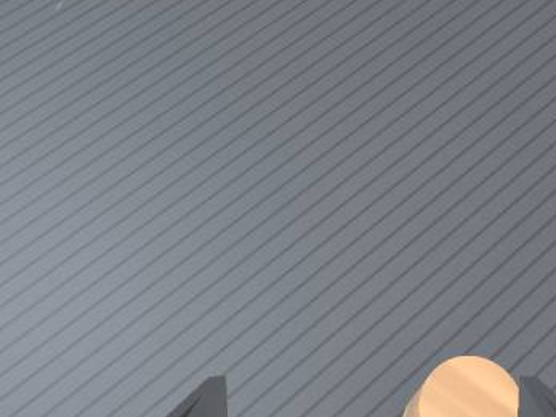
What's the depth of the cylinder at (463,414) in this frame?
[1] 6.0 inches
[2] 12.0 inches
-> [1] 6.0 inches
Out of the point at (125,95) and the point at (507,222), which one is the farther away?
[1] the point at (507,222)
[2] the point at (125,95)
-> [2] the point at (125,95)
Compute the depth of the point at (48,210) in camera coordinates.
[1] 10.9 inches
[2] 23.0 inches
-> [1] 10.9 inches
How far away from the viewer does the point at (511,355) sit?
[1] 4.6 inches
[2] 9.0 inches
-> [2] 9.0 inches
If you measured straight from the point at (511,355) to the cylinder at (463,414) with a ruler, what would you get?
[1] 1.3 inches
[2] 2.1 inches
[3] 5.5 inches
[4] 3.4 inches
-> [4] 3.4 inches
What's the straight distance from the point at (356,291) over to the point at (48,210)?
[1] 19.5 inches
[2] 5.3 inches
[3] 10.2 inches
-> [2] 5.3 inches
I want to know how far the point at (417,255) is from the camera.
[1] 18.8 inches
[2] 9.8 inches
-> [2] 9.8 inches
distance from camera to the point at (356,291)?
[1] 9.7 inches
[2] 20.4 inches
-> [1] 9.7 inches
